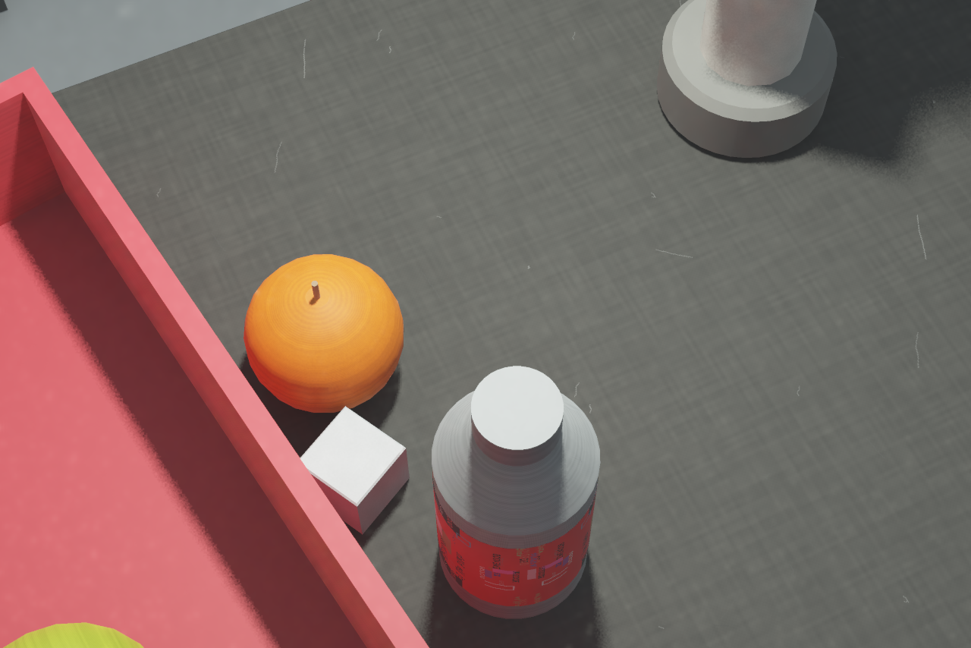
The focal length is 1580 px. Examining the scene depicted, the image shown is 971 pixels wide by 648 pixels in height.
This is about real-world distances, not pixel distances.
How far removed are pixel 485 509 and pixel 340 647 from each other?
0.108 meters

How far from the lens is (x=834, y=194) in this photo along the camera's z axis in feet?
2.299

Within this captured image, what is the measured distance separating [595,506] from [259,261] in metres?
0.182

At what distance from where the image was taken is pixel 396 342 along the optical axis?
2.046ft

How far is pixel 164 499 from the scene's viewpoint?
2.062 feet

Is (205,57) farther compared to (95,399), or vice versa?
(205,57)

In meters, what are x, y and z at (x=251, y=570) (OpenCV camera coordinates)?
(-0.091, 0.095, 0.614)

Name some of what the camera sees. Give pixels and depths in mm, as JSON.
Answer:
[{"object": "block", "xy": [356, 468], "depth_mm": 605}]

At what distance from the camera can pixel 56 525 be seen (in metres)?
0.623

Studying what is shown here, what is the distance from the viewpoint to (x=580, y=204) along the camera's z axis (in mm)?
699

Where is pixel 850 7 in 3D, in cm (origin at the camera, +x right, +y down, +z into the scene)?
(17.3, -15.0, 75.2)

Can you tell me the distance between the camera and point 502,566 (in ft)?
1.830

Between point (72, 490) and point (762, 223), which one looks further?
point (762, 223)

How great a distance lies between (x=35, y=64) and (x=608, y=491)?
1334 mm

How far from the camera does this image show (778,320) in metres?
0.670

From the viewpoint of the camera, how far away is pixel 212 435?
0.642 metres

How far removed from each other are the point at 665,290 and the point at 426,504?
140 mm
